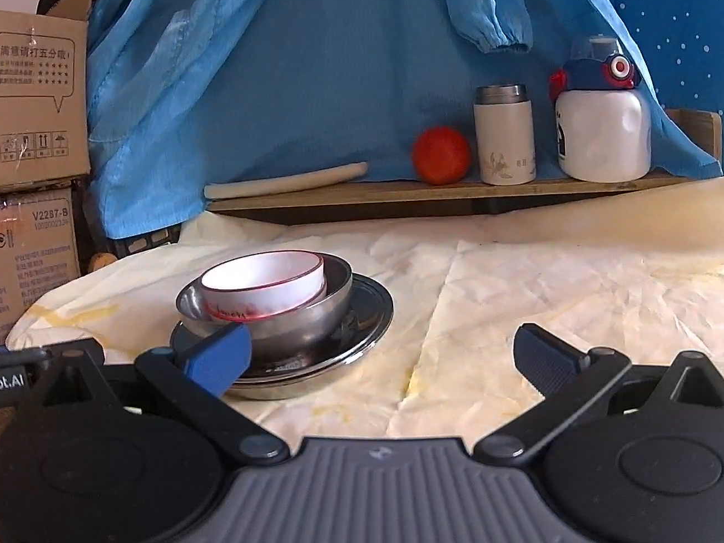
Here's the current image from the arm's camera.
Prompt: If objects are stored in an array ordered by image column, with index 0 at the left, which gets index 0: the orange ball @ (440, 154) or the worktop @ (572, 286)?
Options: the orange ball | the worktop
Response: the orange ball

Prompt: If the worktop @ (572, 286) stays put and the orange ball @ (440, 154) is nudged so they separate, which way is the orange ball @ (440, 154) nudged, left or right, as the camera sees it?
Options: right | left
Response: left

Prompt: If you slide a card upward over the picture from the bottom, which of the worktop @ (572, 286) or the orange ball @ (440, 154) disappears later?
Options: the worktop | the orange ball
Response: the orange ball

